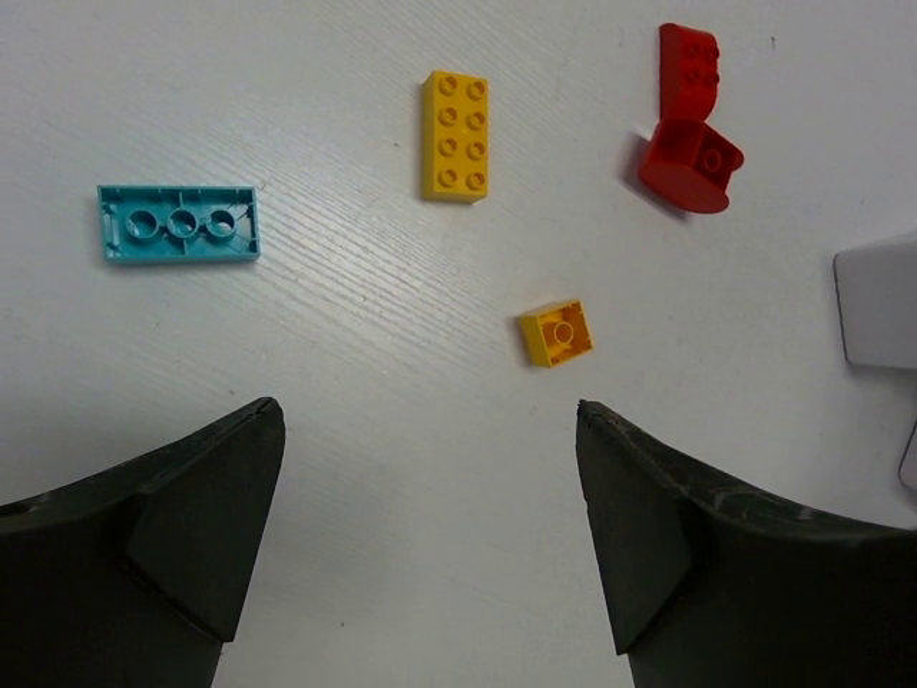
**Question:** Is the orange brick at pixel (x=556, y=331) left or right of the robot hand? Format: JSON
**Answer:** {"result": "right"}

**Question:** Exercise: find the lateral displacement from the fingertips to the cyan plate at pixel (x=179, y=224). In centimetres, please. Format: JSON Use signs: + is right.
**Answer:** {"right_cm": -11.8}

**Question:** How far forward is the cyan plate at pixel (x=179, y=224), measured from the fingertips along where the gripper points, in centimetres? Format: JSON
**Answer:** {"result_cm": 12.3}

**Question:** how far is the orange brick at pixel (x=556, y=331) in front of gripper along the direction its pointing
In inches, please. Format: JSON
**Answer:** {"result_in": 5.4}

